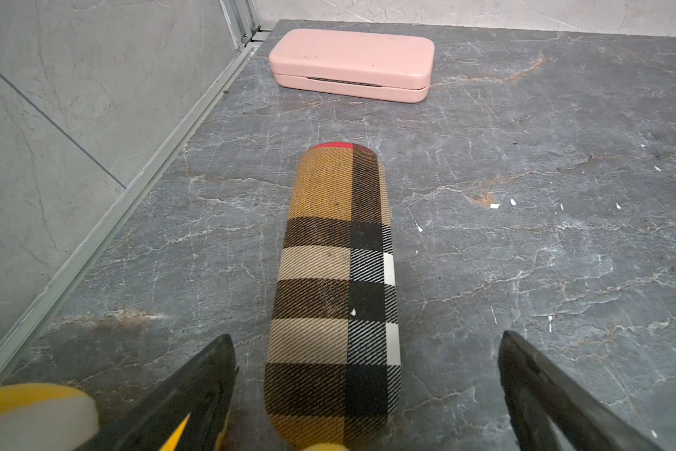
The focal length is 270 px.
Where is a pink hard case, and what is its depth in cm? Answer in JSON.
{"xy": [352, 63], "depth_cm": 24.9}
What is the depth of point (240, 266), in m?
0.168
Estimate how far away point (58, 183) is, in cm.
21.9
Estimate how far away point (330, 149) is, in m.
0.170
